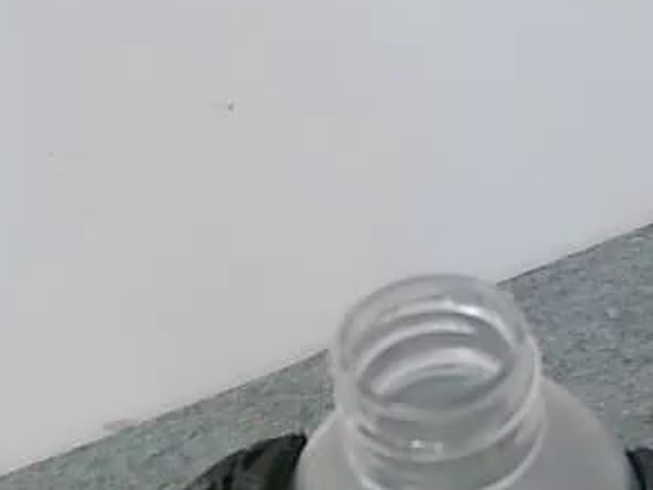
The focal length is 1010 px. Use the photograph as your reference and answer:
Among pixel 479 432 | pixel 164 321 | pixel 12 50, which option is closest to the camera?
pixel 479 432

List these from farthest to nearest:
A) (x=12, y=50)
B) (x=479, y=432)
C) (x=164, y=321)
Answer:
(x=164, y=321), (x=12, y=50), (x=479, y=432)

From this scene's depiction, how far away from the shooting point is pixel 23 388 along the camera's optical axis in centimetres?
49.6

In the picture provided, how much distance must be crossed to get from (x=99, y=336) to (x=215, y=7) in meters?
0.16

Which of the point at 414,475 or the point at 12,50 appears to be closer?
the point at 414,475

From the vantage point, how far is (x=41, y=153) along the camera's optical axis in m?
0.46

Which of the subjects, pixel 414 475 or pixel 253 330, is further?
pixel 253 330

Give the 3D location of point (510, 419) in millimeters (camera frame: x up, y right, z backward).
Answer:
(-19, 20, -108)

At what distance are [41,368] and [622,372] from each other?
266 mm

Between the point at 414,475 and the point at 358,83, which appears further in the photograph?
the point at 358,83

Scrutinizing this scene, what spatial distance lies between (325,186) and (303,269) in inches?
1.71

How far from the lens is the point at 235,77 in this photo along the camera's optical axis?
0.46m

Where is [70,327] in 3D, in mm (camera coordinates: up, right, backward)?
(-38, -115, -490)

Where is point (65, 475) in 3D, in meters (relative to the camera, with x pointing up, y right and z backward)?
(-0.105, -0.117, -0.487)

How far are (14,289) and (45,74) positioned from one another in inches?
3.85

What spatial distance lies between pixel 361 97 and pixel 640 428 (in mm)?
200

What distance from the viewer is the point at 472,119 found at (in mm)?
488

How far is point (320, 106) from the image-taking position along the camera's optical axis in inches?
18.62

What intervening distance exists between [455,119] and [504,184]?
0.04 meters

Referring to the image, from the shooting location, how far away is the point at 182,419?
499 mm

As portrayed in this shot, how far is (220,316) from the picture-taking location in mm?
501

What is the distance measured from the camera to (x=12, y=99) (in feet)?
1.48

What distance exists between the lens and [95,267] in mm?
481
